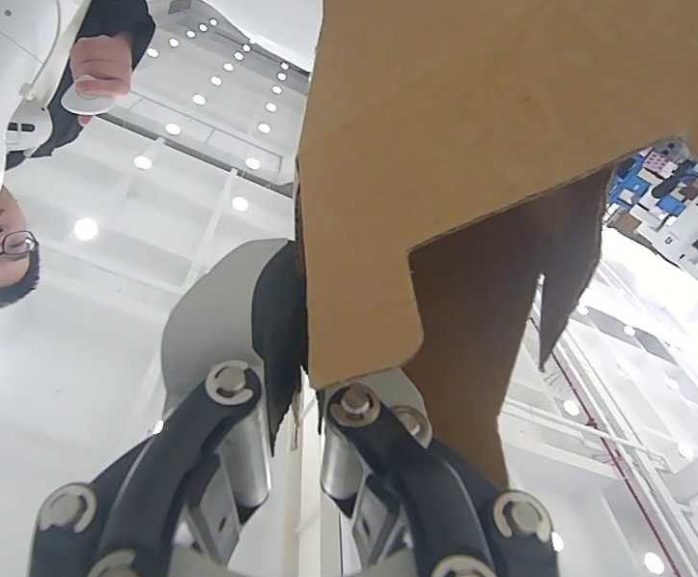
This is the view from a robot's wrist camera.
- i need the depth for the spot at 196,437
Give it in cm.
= 7.8
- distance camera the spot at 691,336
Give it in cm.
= 694.1
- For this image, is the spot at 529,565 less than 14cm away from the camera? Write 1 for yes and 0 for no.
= 1
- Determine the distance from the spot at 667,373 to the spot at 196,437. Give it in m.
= 8.601
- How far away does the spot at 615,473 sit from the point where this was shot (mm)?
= 6844
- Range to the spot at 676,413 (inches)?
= 276.4
